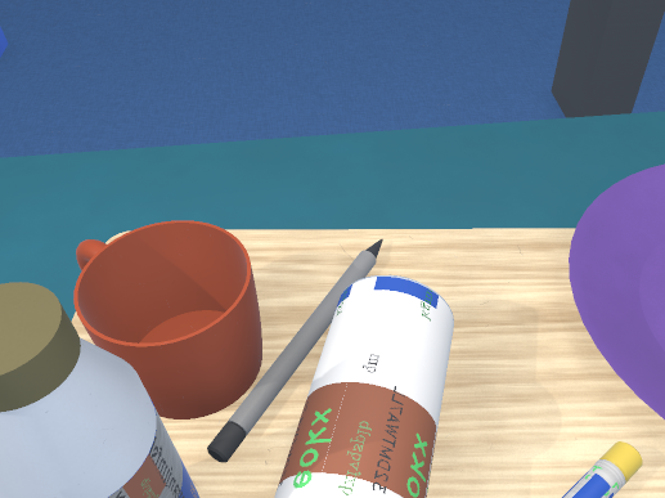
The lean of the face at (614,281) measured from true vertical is 68 deg.
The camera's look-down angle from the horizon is 44 deg.
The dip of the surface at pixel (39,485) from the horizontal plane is 68 deg.
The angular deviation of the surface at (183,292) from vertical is 6 deg.
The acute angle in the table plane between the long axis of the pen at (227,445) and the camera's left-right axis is 59 deg.
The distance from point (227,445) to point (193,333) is 5.3 cm.
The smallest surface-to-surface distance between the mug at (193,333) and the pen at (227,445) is 0.4 cm.
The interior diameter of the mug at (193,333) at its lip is 6.7 cm.
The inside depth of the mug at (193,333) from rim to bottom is 5.6 cm.
